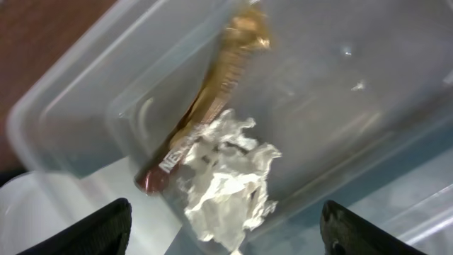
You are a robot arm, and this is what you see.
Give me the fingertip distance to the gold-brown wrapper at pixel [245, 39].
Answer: approximately 145 mm
